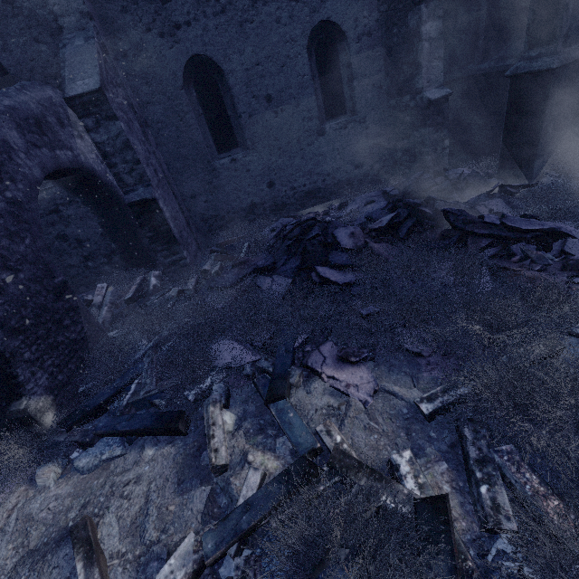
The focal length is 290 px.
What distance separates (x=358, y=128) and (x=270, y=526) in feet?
27.0

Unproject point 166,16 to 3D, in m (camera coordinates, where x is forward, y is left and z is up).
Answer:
(5.86, 2.48, 5.52)

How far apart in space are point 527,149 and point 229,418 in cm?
699

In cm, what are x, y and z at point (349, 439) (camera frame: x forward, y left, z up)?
(294, -61, -152)

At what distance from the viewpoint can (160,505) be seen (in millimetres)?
2904

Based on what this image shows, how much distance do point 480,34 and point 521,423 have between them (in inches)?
353

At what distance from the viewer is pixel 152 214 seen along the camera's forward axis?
20.0 ft

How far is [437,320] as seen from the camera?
12.2 ft

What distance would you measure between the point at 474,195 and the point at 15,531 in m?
8.33

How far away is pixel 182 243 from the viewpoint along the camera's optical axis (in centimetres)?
673

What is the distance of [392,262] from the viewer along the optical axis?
4832 mm

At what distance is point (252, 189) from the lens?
7.86m

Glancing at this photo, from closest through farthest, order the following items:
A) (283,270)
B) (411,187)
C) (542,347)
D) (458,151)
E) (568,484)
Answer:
1. (568,484)
2. (542,347)
3. (283,270)
4. (411,187)
5. (458,151)

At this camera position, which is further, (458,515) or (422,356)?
(422,356)

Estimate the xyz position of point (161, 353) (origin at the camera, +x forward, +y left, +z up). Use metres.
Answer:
(4.68, 2.07, -1.03)

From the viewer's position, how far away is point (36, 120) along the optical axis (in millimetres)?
4992

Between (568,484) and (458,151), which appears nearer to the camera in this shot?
(568,484)

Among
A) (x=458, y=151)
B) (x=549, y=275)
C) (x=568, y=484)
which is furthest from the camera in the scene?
(x=458, y=151)

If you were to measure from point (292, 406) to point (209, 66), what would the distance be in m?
7.38

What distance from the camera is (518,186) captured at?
563 centimetres

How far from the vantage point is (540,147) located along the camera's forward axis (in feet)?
17.6

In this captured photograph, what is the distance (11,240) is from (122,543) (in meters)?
4.02

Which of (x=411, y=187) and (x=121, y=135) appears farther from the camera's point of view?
(x=411, y=187)
